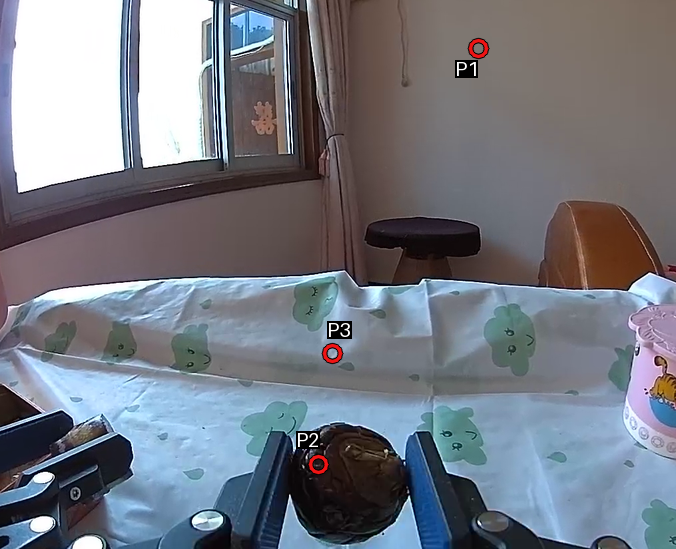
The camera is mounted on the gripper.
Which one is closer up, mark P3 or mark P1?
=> mark P3
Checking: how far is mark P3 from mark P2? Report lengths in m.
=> approximately 0.23m
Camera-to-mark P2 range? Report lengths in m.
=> approximately 0.10m
